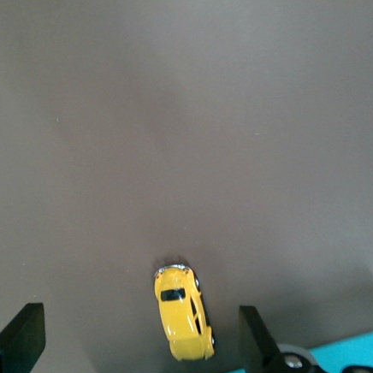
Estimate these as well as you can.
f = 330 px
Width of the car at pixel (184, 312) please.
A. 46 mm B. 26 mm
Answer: A. 46 mm
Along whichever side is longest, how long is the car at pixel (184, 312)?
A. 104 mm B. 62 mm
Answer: A. 104 mm
